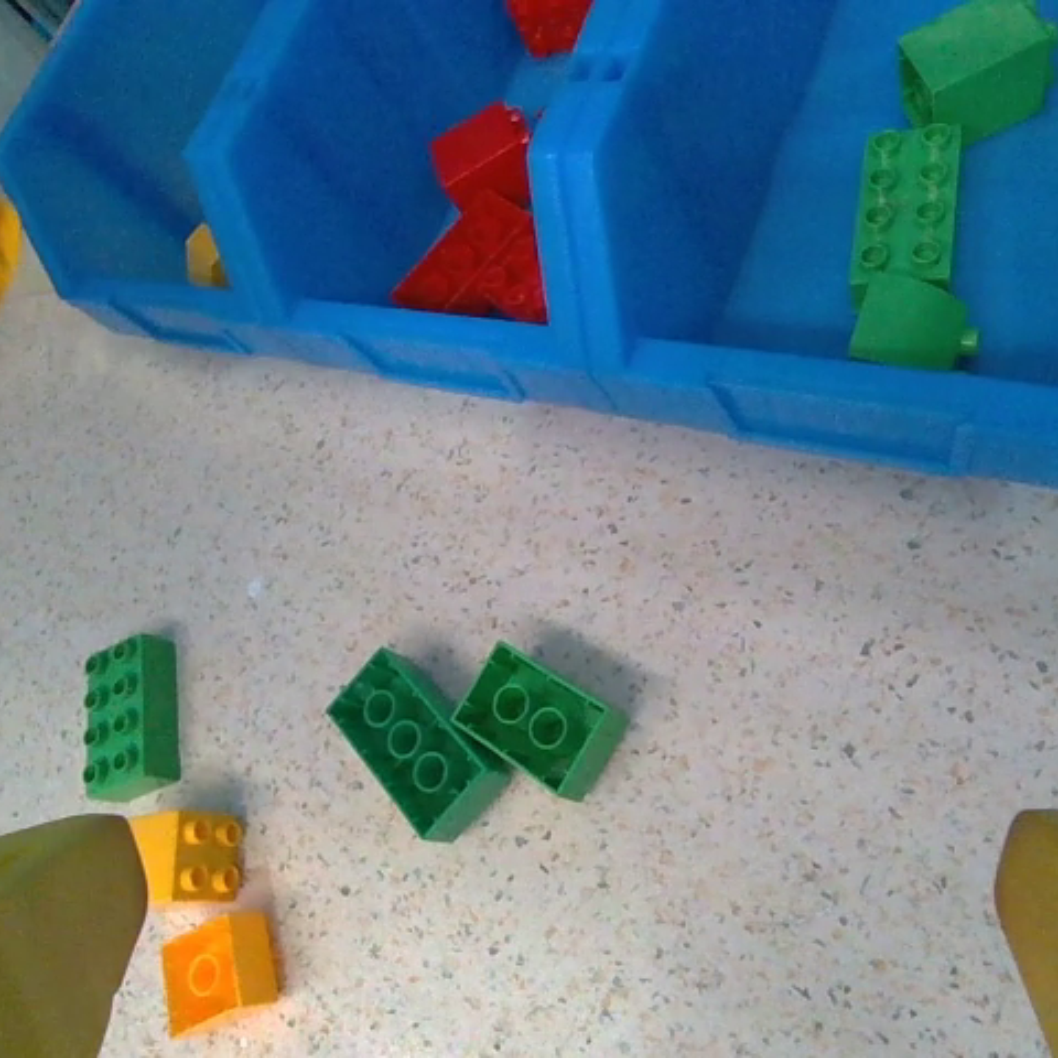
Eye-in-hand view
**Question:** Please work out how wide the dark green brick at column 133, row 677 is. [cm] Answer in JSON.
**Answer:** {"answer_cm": 3.8}

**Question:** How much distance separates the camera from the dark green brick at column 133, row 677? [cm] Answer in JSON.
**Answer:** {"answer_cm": 35.8}

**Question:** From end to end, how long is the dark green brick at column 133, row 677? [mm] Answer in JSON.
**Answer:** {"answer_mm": 66}

